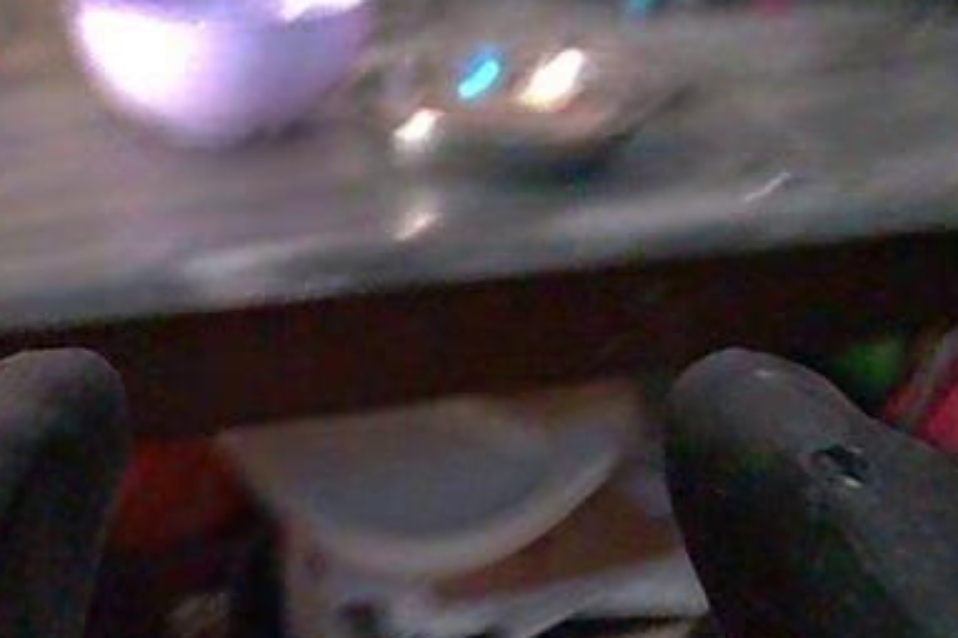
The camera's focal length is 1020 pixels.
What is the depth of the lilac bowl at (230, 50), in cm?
45.4
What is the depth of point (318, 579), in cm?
87.1
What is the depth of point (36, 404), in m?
0.082
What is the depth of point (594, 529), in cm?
87.6
